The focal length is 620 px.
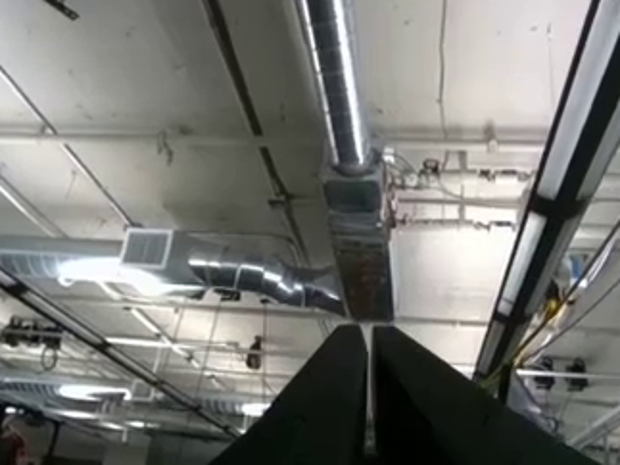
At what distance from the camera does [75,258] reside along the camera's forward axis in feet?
11.32

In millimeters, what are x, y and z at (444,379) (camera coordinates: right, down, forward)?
(18, 19, 81)

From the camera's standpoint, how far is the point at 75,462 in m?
4.95

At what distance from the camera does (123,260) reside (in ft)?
11.12

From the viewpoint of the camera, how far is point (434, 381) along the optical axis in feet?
0.27

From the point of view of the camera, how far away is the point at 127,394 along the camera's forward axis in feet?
16.67

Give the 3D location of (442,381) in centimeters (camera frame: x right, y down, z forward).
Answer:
(1.7, 1.9, 8.1)

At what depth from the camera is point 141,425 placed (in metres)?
5.14

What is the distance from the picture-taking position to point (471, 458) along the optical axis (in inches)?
2.42

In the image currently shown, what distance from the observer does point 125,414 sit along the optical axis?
5.15 meters

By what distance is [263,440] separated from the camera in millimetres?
65
